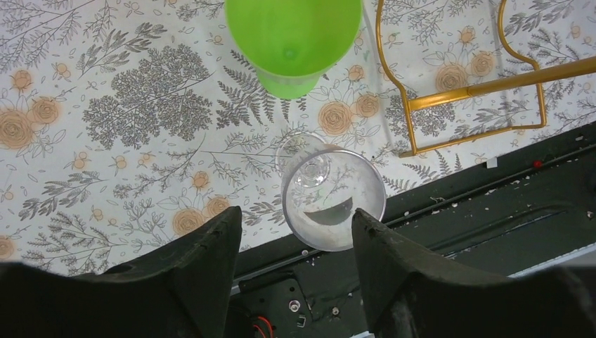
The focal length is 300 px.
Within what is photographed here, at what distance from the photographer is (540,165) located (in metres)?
0.383

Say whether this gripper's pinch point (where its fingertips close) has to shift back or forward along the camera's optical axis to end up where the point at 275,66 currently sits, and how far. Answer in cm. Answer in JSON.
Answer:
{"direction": "forward", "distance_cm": 7.9}

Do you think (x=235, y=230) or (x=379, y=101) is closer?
(x=235, y=230)

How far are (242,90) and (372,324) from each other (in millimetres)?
297

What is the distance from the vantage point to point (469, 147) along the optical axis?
14.59 inches

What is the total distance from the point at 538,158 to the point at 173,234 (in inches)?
18.41

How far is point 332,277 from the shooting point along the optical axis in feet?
1.248

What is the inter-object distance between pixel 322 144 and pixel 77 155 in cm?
28.3

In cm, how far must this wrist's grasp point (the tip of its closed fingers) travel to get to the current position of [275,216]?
22.6

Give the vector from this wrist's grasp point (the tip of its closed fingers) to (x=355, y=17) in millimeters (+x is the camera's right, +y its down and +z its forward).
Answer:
(37, -115, 39)

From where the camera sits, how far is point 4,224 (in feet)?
1.150

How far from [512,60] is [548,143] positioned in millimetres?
117

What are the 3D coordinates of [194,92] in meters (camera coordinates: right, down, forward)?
(-0.120, -0.091, 0.343)

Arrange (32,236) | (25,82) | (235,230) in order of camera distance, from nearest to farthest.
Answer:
(235,230) → (25,82) → (32,236)

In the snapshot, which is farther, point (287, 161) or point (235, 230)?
point (287, 161)

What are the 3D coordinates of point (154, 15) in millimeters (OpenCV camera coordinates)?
(-159, -173, 329)

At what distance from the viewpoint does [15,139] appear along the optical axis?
33.8 cm

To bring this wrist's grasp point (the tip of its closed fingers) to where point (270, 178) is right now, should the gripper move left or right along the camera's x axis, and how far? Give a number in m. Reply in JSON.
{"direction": "left", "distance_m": 0.032}

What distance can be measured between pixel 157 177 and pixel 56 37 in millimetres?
184

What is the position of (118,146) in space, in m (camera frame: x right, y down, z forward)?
(-0.209, -0.030, 0.346)

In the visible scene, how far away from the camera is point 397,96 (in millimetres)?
357

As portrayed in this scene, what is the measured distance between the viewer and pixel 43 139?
340mm

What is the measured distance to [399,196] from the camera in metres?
0.376

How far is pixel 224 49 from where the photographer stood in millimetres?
339

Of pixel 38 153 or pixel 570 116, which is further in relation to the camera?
pixel 570 116

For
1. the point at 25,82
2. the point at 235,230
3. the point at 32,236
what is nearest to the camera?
the point at 235,230

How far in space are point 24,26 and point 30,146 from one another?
0.129 metres
